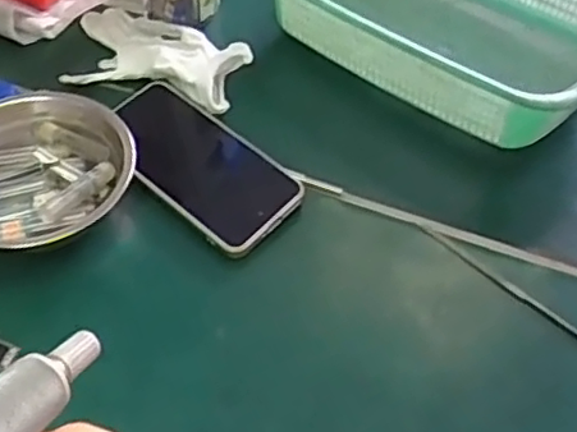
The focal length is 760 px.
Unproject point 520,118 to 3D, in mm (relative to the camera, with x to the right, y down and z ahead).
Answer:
(154, -66, 507)

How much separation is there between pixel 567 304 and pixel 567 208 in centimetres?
9.9

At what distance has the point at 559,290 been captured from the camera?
48.2 cm

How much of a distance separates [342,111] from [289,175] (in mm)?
93

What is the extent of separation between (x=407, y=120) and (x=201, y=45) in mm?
178

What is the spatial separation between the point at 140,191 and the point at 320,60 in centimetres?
19.1

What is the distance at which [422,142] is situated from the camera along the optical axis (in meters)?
0.571

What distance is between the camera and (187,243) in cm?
50.5

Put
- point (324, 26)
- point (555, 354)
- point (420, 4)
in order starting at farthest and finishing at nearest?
point (420, 4) → point (324, 26) → point (555, 354)

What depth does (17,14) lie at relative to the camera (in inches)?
23.77

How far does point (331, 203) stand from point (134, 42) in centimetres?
22.1

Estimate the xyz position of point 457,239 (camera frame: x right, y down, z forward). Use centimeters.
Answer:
(11.2, 1.5, 50.9)

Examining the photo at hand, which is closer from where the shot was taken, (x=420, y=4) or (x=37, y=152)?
(x=37, y=152)

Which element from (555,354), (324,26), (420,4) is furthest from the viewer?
(420,4)

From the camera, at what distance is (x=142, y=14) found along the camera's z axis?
637mm

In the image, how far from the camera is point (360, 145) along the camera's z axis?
0.597 metres

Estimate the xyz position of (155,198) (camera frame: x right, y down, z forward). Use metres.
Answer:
(-0.090, -0.012, 0.513)

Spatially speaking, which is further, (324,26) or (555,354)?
(324,26)

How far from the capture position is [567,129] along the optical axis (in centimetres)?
58.4

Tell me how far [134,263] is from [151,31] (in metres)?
0.221

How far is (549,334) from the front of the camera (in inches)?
18.66

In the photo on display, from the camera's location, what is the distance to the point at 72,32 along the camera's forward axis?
2.079 ft
